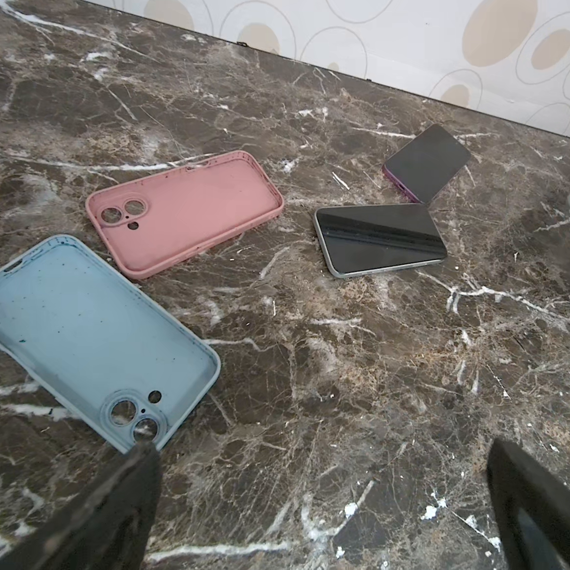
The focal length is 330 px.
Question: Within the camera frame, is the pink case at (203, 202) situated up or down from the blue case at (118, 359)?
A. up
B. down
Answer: A

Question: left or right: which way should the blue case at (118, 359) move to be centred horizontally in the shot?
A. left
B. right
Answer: B

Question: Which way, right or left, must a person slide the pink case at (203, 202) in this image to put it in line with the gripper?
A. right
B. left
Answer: A

